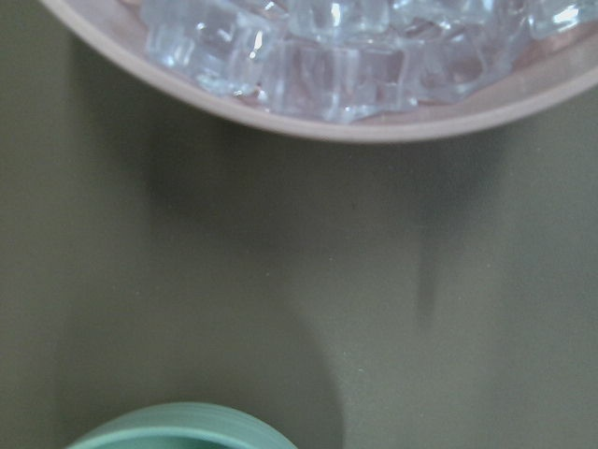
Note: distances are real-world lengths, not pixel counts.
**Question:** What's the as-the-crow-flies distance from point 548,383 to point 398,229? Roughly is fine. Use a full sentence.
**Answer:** The Euclidean distance from point 548,383 to point 398,229 measures 0.11 m.

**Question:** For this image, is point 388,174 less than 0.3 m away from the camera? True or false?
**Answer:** true

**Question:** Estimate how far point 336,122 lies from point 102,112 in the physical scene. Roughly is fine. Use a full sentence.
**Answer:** Point 102,112 and point 336,122 are 0.13 m apart.

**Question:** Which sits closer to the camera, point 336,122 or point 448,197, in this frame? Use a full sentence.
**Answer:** Of point 448,197 and point 336,122, the one nearer the lens is point 336,122.

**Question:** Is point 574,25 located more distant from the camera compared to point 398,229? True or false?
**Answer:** false

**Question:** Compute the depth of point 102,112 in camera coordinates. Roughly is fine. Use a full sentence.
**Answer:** As far as I can tell, point 102,112 is 0.19 m from the camera.

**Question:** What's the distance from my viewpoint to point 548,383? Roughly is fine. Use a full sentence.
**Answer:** The depth of point 548,383 is 0.21 m.

